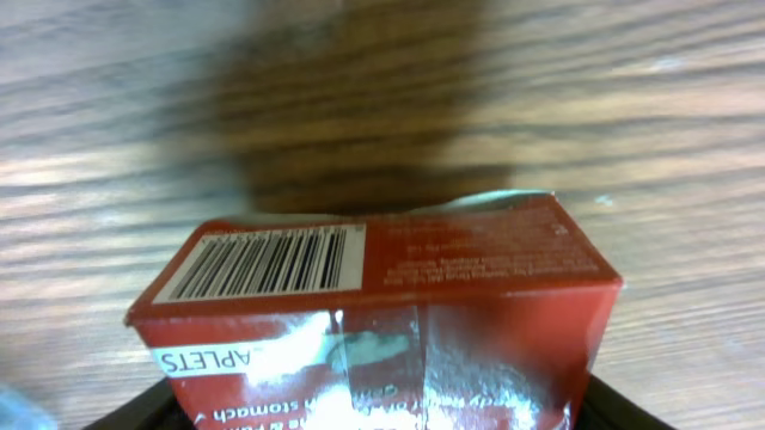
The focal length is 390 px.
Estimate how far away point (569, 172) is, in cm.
9.4
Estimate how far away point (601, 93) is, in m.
0.08
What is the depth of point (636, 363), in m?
0.15
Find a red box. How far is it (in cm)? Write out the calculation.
Position in the image: (383, 299)
Edge pixels: (127, 317), (608, 311)
Size in pixels = sqrt((608 - 127)^2 + (317 - 311)^2) = 481 px
Physical size: about 7.2 cm
Depth = focal length * physical size / size in pixels = 390 * 7.2 / 481 = 5.8 cm
